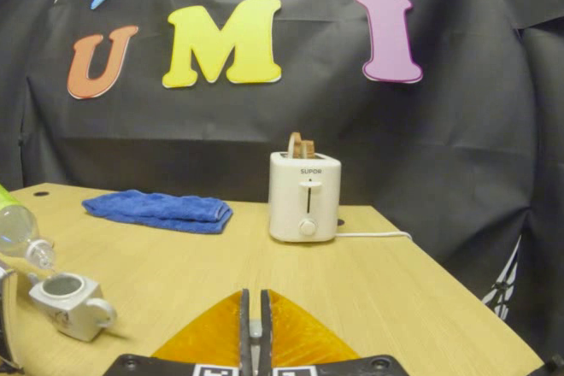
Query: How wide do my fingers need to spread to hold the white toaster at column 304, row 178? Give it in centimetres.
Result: about 12 cm
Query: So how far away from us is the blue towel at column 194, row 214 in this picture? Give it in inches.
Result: about 21 in
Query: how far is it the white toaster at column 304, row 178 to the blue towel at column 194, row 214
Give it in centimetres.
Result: about 24 cm
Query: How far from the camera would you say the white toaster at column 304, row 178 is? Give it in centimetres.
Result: about 45 cm
